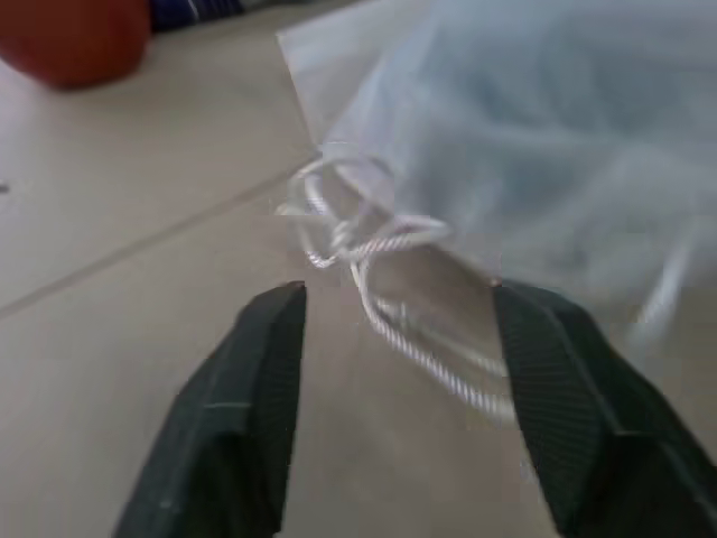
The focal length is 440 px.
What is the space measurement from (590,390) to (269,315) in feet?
0.168

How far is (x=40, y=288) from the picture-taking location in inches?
6.33

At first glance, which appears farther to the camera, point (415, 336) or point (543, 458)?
point (415, 336)

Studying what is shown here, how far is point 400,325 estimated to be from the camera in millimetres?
133

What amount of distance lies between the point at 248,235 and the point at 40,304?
0.250 feet

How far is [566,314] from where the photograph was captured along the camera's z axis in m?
0.077

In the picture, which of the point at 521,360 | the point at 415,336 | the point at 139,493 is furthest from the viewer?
the point at 415,336

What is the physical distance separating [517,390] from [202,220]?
143mm

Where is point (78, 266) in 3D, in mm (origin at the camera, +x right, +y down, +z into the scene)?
(-107, 0, 169)

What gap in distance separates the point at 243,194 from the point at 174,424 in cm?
14.1

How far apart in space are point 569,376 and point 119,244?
0.169m

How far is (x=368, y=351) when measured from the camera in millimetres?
126

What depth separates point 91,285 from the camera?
16.2cm

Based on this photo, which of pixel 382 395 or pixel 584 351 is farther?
pixel 382 395

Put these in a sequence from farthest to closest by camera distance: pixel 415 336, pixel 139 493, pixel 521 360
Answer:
pixel 415 336, pixel 521 360, pixel 139 493

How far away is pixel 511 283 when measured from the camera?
0.315 ft

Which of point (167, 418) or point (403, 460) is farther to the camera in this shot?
point (403, 460)

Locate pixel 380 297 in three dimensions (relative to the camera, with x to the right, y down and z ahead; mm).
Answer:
(6, 9, 140)

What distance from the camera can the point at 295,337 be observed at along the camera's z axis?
3.35 inches

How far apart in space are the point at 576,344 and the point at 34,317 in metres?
0.168

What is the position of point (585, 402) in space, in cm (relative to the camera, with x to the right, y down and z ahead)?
(3.2, 2.0, 6.4)

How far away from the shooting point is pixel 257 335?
7.2 cm

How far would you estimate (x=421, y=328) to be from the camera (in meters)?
0.133
